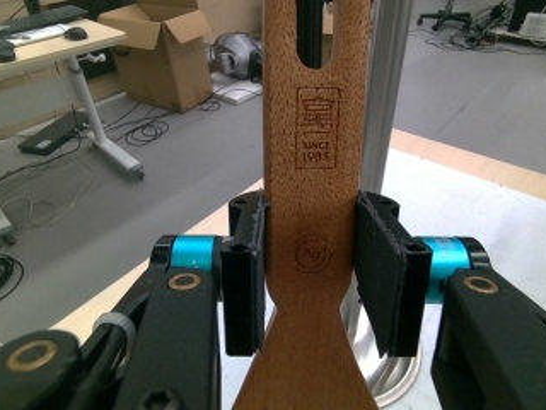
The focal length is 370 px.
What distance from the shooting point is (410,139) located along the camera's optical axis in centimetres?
71.5

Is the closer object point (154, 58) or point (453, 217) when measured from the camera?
point (453, 217)

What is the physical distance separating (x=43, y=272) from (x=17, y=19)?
100.8 centimetres

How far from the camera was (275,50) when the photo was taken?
0.281 feet

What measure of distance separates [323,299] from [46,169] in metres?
2.083

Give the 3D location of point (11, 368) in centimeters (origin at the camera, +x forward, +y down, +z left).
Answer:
(5.1, 2.3, 3.6)

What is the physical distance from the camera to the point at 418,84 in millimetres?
2505

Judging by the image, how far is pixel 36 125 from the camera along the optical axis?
7.147ft

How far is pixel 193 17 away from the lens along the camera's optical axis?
79.00 inches

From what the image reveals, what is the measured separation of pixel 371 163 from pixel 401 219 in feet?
1.009

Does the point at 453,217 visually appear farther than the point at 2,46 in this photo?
No

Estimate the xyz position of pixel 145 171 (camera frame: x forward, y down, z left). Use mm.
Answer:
(1774, -160, 609)

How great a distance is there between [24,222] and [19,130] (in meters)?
0.906

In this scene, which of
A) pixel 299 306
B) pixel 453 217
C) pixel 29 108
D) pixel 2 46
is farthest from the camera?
pixel 29 108

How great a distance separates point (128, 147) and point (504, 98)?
7.442ft

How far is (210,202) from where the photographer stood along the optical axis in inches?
61.87

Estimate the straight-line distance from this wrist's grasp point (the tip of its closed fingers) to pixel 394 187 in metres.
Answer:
0.501

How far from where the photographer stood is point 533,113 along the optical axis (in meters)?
2.114

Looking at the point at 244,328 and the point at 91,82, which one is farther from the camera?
the point at 91,82

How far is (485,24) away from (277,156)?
12.927 ft

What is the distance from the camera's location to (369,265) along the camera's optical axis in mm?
87

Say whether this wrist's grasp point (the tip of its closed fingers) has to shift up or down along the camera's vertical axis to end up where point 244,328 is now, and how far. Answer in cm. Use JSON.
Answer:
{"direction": "down", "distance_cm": 1.9}

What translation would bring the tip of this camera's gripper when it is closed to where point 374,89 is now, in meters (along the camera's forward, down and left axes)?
(0.105, -0.074, -0.049)

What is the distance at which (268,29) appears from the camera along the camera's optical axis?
8.6 cm

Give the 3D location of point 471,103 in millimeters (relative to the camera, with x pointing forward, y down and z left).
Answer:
(2254, -624, -1223)

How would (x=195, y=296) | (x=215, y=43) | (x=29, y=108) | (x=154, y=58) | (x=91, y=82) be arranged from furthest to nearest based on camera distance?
(x=215, y=43) > (x=91, y=82) > (x=154, y=58) > (x=29, y=108) > (x=195, y=296)

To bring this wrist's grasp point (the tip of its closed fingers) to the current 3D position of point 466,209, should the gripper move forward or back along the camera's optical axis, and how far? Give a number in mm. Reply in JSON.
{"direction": "forward", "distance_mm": 417}
